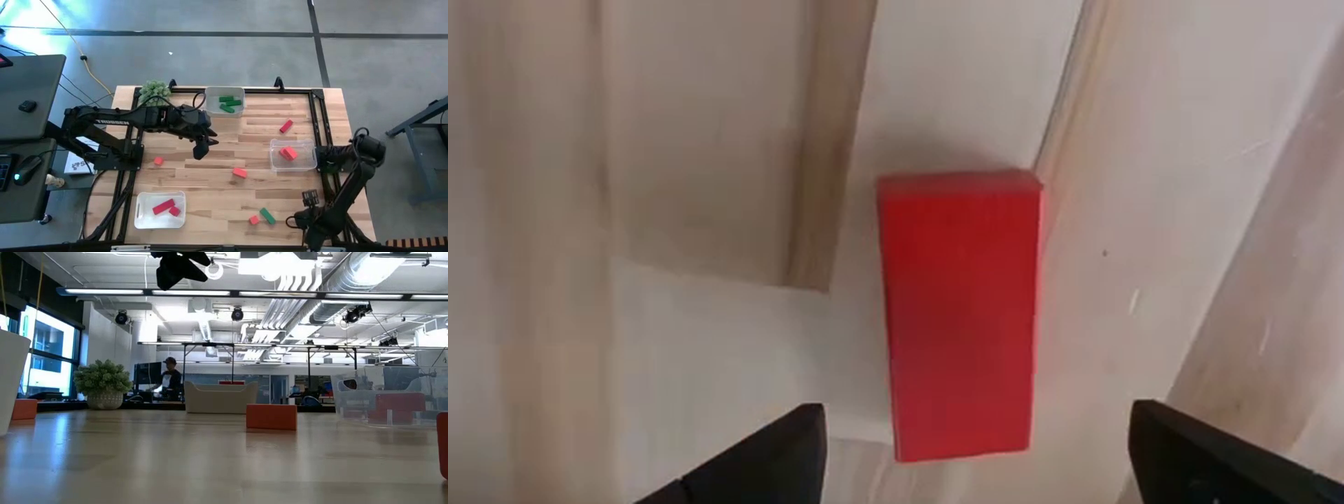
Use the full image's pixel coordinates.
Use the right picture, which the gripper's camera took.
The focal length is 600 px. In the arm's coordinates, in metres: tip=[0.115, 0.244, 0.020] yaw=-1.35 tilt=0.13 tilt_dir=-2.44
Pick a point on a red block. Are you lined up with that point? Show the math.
Red block: at (961, 314)
Going straight down, the gripper lands at: (975, 377)
Offset right in the image ~ -0.004 m
Offset up in the image ~ 0.015 m
Image right, in the arm's axes = (cos(yaw), sin(yaw)) = (cos(-1.35), sin(-1.35)) = (0.219, -0.976)
Image up, in the arm's axes = (-sin(yaw), cos(yaw)) = (0.976, 0.219)
Move = offset right * image right + offset up * image up = -0.004 * (0.219, -0.976) + 0.015 * (0.976, 0.219) = (0.014, 0.007) m
Target = tip + move = (0.115, 0.244) + (0.014, 0.007) = (0.129, 0.251) m
Length of the move = sqrt(0.014**2 + 0.007**2) = 0.016 m
Lined up (within 0.02 m)? 0.016 < 0.02, so yes
